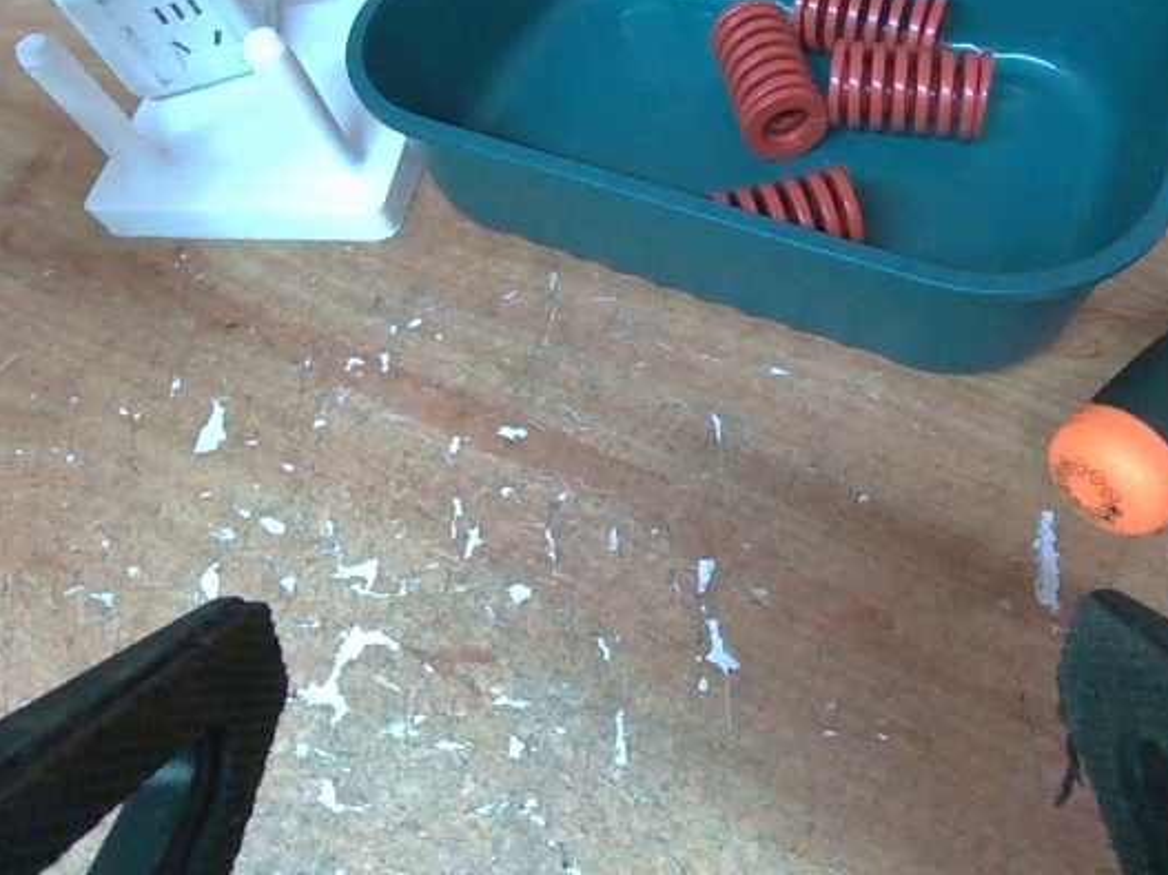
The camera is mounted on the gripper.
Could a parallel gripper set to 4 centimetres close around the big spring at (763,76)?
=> yep
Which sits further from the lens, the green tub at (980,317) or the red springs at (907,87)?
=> the red springs
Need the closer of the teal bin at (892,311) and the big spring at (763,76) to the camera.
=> the teal bin
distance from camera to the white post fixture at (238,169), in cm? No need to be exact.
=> 32 centimetres
